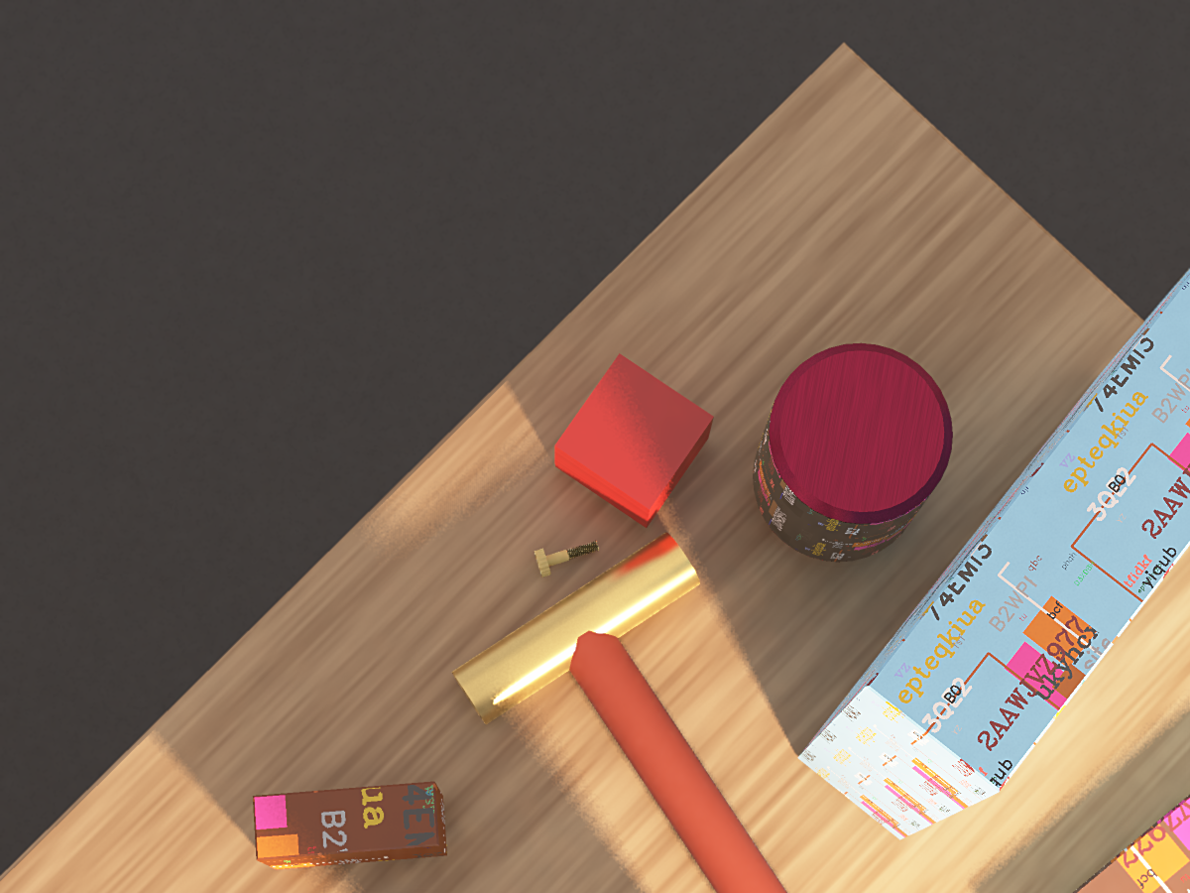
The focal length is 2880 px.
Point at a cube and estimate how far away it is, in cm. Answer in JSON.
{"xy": [633, 441], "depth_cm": 121.4}
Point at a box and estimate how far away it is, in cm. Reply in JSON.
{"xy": [349, 826], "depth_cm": 114.9}
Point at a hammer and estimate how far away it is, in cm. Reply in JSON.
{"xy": [626, 701], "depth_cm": 121.6}
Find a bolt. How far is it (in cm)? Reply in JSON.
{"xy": [561, 557], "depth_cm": 124.5}
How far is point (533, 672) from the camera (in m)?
1.219
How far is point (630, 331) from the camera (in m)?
1.273
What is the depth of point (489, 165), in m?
2.250
